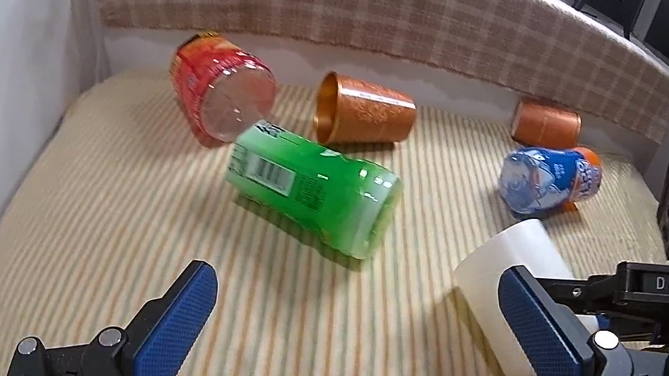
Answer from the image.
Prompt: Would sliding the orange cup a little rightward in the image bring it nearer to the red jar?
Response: no

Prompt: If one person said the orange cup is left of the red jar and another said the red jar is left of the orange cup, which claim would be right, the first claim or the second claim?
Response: the second claim

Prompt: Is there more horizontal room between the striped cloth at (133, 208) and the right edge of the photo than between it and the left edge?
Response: yes

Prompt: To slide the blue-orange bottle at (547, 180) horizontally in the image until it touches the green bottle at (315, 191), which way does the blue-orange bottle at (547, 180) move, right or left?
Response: left

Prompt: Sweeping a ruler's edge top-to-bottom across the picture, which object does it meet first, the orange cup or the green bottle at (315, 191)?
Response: the orange cup

